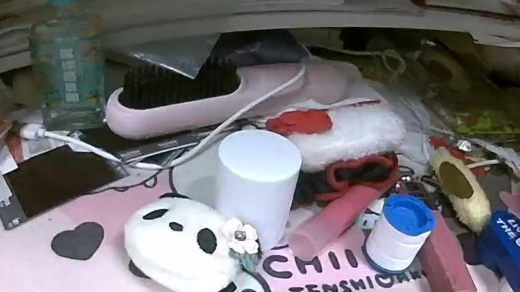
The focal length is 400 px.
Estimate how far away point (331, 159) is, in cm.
19.9
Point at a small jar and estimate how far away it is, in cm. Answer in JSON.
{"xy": [395, 230], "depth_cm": 18.4}
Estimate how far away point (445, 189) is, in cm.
23.4
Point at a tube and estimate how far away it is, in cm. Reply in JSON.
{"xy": [347, 219], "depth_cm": 21.5}
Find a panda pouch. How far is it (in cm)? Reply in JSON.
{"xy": [180, 247], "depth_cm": 16.7}
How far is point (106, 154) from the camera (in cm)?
24.6
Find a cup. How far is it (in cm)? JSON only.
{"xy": [258, 176], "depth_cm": 17.3}
